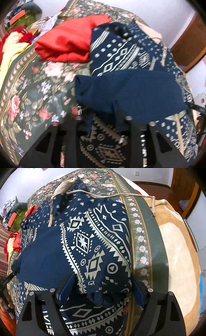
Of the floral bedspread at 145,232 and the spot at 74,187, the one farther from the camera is the spot at 74,187.
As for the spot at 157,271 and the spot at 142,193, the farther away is the spot at 142,193.
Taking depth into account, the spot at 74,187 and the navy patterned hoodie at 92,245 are 24 centimeters apart.
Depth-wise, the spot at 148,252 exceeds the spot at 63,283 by 2 centimeters.
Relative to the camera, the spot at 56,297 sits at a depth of 6 centimeters.
